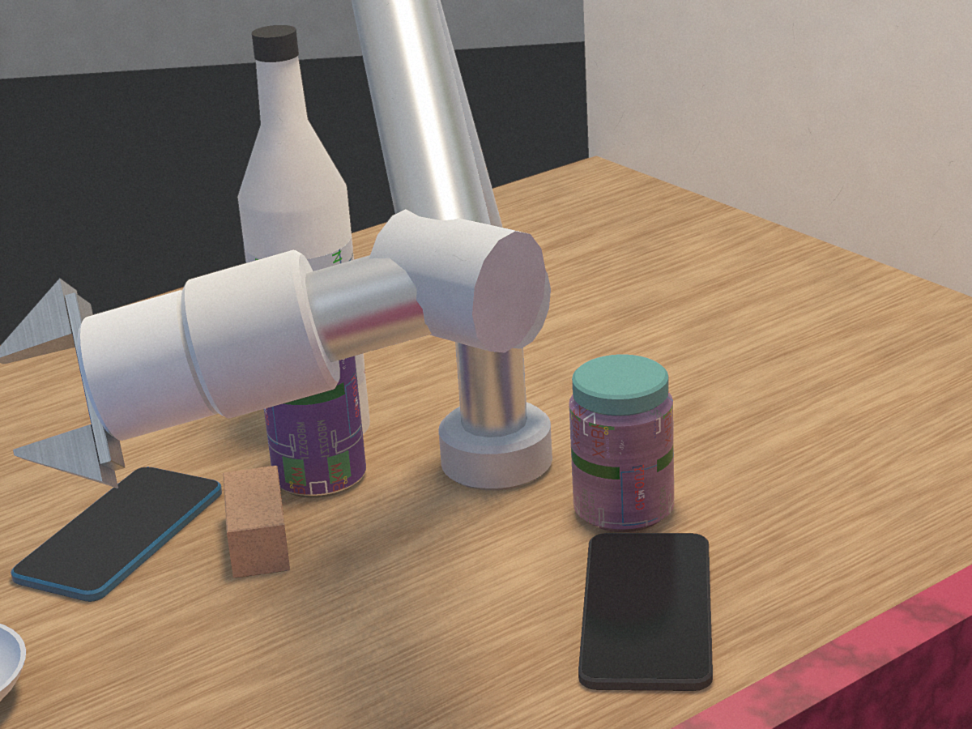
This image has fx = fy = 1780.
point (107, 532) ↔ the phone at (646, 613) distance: 15 inches
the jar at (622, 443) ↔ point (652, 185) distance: 25 inches
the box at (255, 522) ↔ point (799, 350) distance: 19 inches
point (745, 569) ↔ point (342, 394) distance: 12 inches
